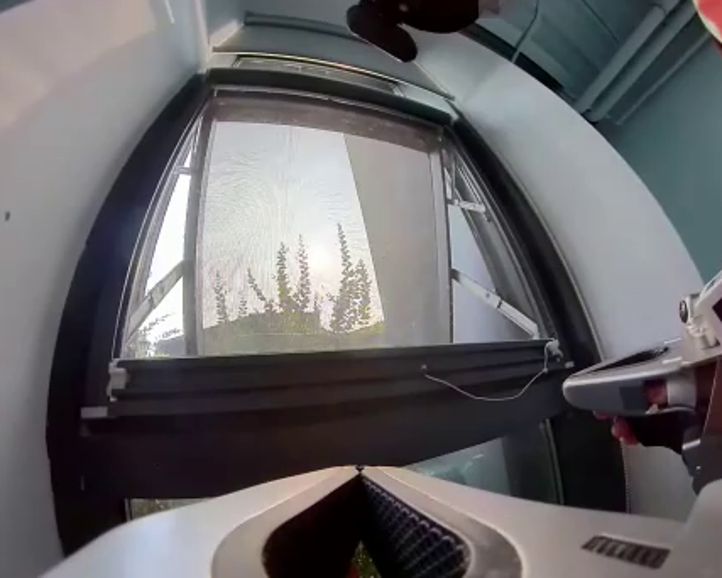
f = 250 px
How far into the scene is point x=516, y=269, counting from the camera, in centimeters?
~50.6 centimeters

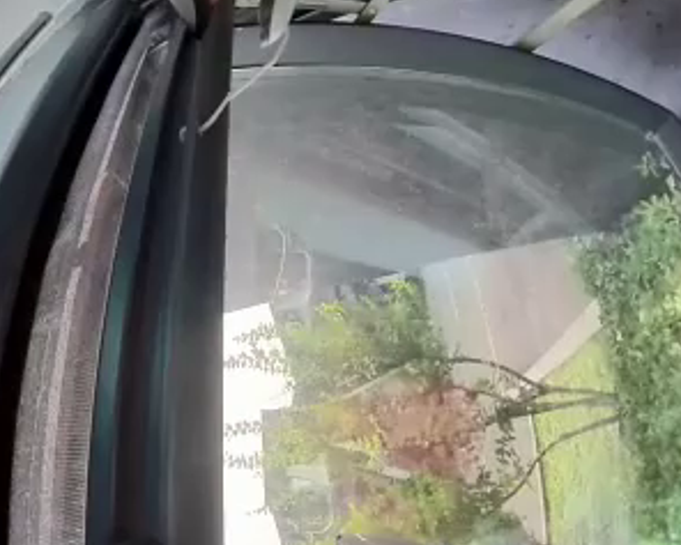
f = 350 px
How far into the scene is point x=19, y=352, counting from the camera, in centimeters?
~11.8 centimeters

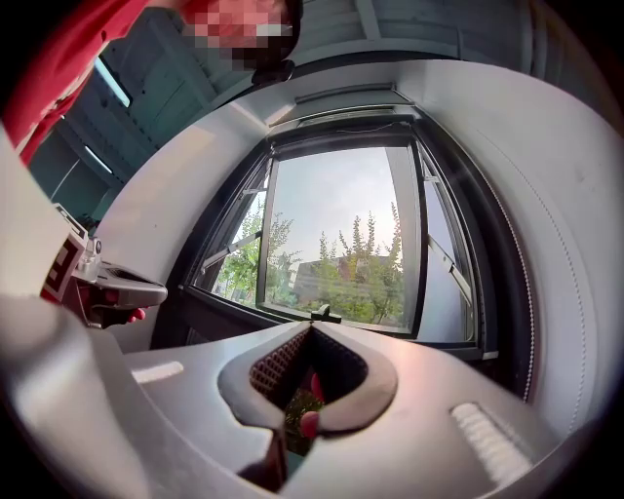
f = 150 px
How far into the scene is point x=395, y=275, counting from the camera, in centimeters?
~50.5 centimeters

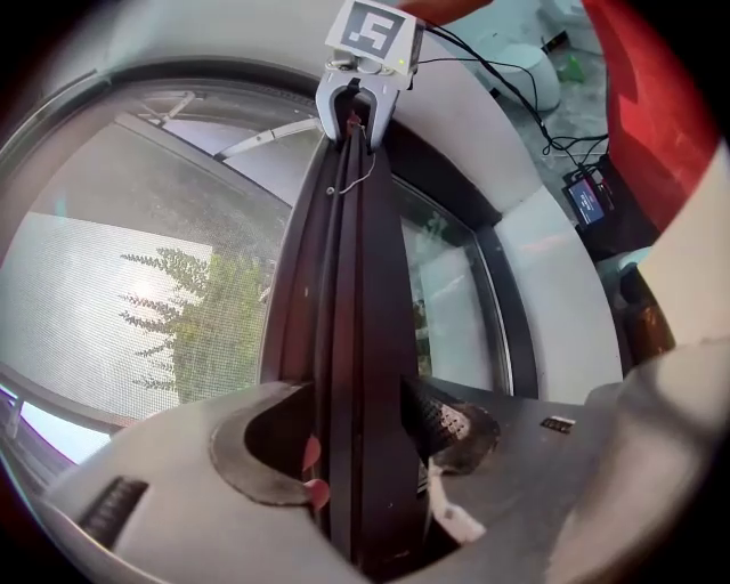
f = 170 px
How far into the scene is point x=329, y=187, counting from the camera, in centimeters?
~13.9 centimeters

